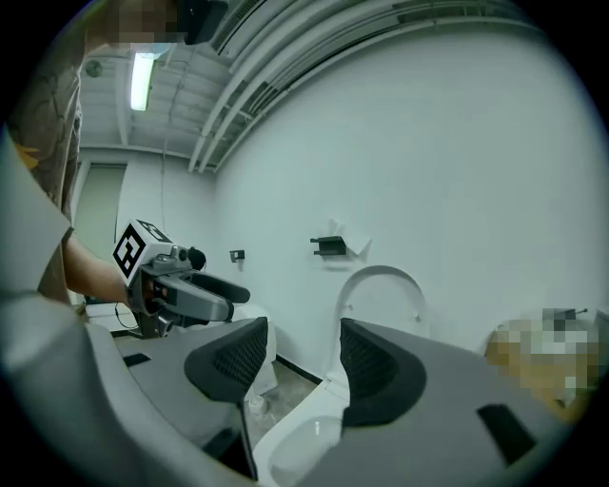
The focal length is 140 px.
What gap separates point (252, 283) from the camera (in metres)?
1.376

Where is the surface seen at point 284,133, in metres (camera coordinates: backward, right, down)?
(-1.090, -0.189, -0.995)

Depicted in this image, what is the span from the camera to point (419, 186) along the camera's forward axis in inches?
20.46

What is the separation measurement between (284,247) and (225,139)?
78.98 inches

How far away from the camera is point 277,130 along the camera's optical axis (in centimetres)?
115.4

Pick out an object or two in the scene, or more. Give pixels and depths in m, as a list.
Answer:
- black paper holder (327, 246): 0.773 m
- seat (383, 291): 0.483 m

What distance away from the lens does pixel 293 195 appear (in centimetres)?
101.1

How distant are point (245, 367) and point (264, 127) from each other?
6.236 ft

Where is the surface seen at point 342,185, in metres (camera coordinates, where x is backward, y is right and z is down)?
(-0.768, 0.209, -0.334)

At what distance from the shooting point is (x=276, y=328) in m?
1.137

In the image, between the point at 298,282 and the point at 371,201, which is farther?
the point at 298,282

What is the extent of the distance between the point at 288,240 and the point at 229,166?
171.7 centimetres

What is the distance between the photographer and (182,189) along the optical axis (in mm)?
1865

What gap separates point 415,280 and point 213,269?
8.294ft

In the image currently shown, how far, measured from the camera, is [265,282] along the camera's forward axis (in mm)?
1226

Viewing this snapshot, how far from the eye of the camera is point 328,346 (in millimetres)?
562

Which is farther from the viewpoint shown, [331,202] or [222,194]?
[222,194]
